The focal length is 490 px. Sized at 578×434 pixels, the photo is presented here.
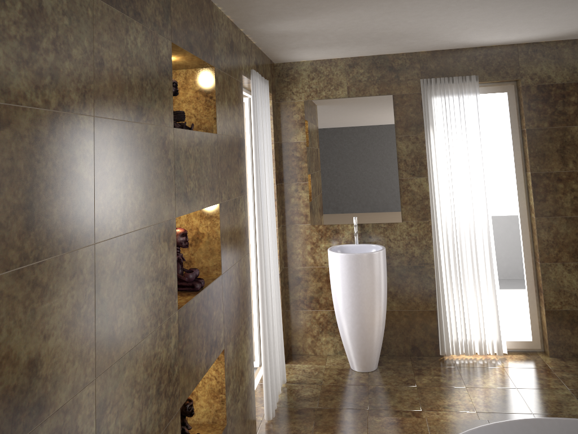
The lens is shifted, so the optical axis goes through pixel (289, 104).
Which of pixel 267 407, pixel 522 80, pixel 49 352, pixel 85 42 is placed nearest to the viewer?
pixel 49 352

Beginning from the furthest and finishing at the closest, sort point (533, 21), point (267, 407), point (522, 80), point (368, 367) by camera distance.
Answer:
point (522, 80) > point (368, 367) > point (533, 21) > point (267, 407)

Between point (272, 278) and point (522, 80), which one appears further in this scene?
point (522, 80)

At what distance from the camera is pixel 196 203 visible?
2179 mm

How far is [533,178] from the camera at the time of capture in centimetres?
396

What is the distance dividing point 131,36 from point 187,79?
0.95m

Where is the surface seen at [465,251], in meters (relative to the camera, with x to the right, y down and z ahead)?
(1.43, 1.19, 3.95)

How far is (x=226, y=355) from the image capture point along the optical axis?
2.46 meters

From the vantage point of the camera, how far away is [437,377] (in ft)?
11.7

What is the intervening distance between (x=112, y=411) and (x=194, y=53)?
1432 millimetres

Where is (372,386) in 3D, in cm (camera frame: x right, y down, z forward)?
(59, 201, 348)

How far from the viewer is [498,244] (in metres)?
6.34

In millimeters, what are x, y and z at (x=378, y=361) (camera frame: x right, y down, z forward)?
(693, 1989, 3776)

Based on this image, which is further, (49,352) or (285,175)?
(285,175)

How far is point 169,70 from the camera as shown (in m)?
1.98

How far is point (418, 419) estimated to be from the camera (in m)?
2.79

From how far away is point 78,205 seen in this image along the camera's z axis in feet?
4.27

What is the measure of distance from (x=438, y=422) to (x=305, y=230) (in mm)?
1757

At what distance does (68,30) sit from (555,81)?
12.7 ft

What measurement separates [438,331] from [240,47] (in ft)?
9.17

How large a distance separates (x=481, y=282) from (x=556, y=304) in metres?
0.58

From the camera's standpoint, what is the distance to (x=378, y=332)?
369 cm

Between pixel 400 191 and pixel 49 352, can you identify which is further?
pixel 400 191
